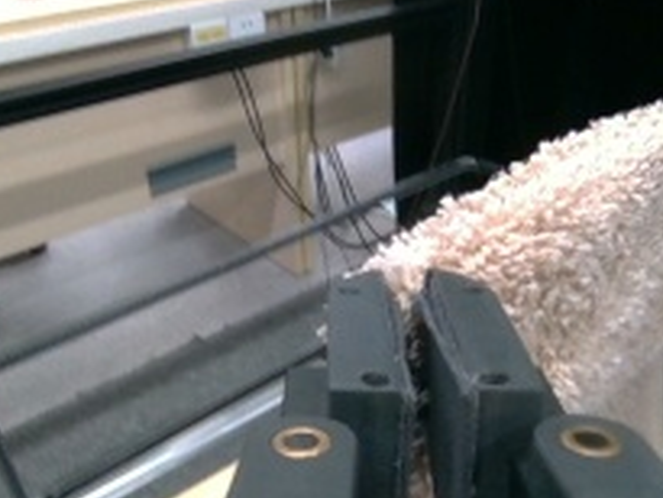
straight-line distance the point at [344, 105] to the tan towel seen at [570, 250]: 1.63 m.
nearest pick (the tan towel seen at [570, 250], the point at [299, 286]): The tan towel seen at [570, 250].
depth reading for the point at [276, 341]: 1.60 m.
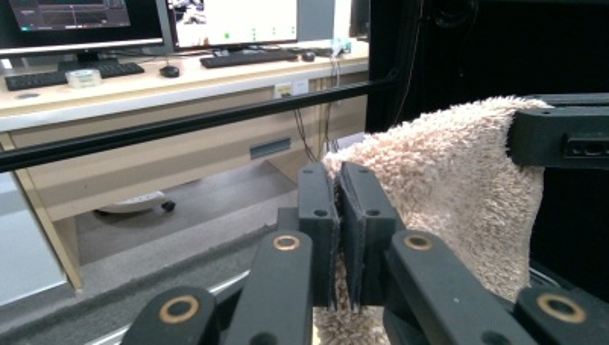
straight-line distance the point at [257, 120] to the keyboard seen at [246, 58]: 0.29 m.
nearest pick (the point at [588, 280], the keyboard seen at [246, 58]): The point at [588, 280].
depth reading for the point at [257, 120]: 1.45 m.
